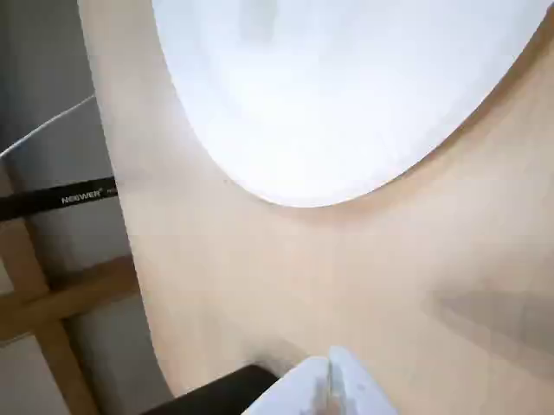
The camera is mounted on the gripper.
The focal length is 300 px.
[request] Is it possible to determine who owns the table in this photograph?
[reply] The photograph cannot show that.
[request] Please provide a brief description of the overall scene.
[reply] A white, rounded object resembling a plate rests on a light wood-toned surface. Part of a gripper is visible at the bottom edge, while a dark bar with white lettering, a thin pale cable and wooden beams appear to the left over a grey background.
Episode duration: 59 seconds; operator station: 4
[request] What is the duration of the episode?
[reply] The duration of the episode is 59 seconds.
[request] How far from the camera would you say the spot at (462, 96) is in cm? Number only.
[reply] 8.0
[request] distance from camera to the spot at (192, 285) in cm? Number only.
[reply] 25.7
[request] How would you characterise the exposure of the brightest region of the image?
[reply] Overexposed, with little visible detail.
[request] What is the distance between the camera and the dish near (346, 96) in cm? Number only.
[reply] 10.5
